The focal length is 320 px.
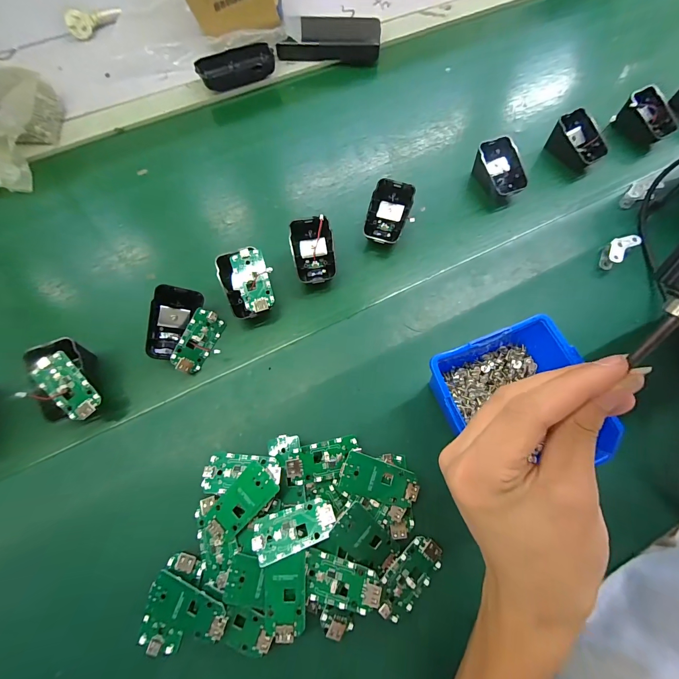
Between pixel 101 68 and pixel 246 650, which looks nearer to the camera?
pixel 246 650

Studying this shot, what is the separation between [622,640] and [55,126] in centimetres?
76.9

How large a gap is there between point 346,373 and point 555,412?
19.3 centimetres

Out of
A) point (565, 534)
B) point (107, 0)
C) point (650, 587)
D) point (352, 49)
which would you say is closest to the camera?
point (565, 534)

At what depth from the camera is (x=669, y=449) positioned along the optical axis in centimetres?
29.2

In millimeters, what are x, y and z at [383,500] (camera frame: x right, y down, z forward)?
(35, 131, 257)

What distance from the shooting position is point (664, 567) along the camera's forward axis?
0.733ft

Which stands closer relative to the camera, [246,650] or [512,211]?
[246,650]

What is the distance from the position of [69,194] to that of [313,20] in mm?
449

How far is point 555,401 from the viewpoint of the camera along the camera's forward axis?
0.142 m

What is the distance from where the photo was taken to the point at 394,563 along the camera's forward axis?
9.86 inches

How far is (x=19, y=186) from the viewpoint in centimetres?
39.8

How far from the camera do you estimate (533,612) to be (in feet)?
0.493

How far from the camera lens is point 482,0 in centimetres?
55.7

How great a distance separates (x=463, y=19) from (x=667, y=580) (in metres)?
0.771

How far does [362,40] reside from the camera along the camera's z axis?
0.468 meters

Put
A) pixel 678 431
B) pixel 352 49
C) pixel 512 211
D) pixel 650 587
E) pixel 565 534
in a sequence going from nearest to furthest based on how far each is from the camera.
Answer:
1. pixel 565 534
2. pixel 650 587
3. pixel 678 431
4. pixel 512 211
5. pixel 352 49

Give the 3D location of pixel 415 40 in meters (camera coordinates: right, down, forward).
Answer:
(0.124, -0.485, 0.514)

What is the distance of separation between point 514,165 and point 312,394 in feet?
1.199

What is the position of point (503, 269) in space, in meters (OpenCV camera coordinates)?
(0.182, -0.077, 0.351)

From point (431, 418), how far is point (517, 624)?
15.3 centimetres

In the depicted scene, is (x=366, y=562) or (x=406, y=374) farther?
(x=406, y=374)

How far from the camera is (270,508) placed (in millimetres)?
260
